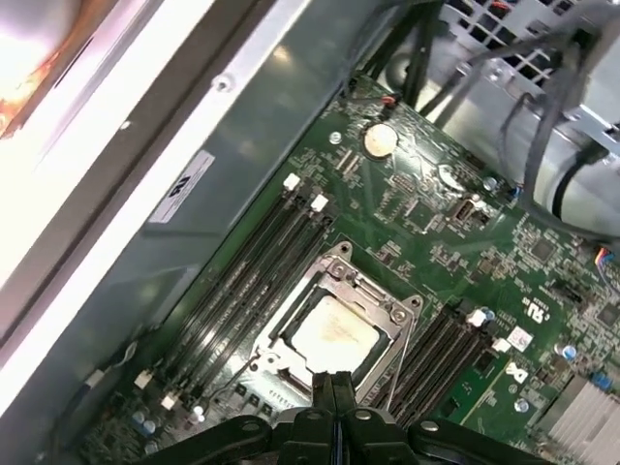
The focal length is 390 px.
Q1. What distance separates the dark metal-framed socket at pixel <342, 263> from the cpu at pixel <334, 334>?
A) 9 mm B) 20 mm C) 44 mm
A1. C) 44 mm

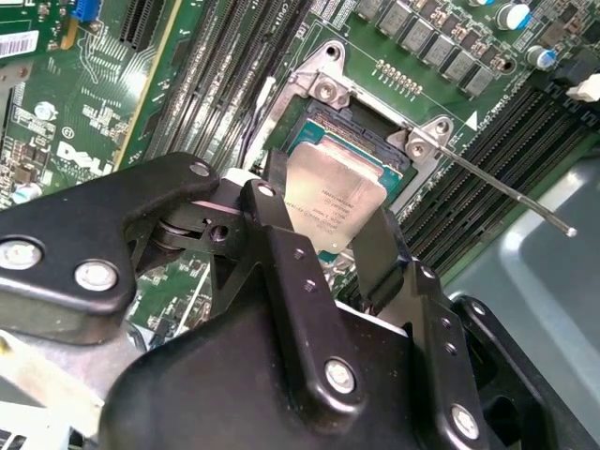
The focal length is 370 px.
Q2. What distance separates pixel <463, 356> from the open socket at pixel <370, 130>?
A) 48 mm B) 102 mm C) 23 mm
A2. B) 102 mm

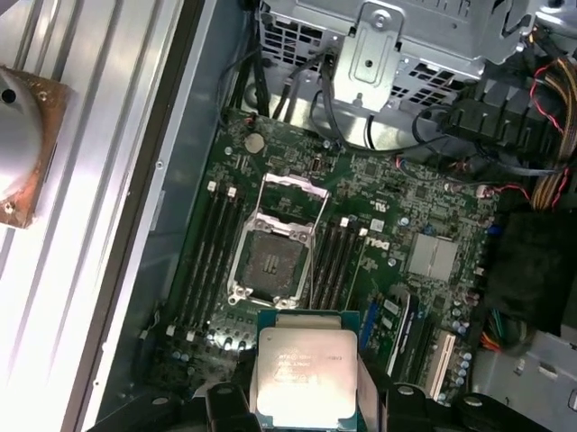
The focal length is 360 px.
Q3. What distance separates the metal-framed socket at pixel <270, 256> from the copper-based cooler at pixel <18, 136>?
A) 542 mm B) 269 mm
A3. B) 269 mm

